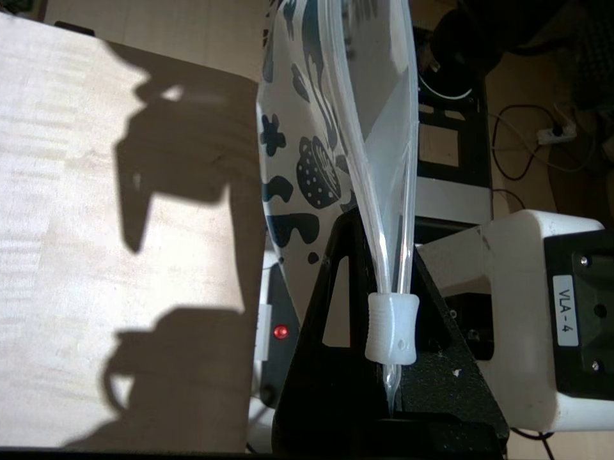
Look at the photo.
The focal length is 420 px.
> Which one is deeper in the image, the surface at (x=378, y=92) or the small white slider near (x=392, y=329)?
The surface at (x=378, y=92)
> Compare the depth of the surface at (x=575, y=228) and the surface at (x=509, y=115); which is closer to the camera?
The surface at (x=575, y=228)
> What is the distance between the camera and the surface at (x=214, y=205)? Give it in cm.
28.0 cm
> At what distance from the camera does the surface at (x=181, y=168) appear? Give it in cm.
28.0 cm
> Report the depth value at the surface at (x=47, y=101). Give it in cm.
26.5 cm
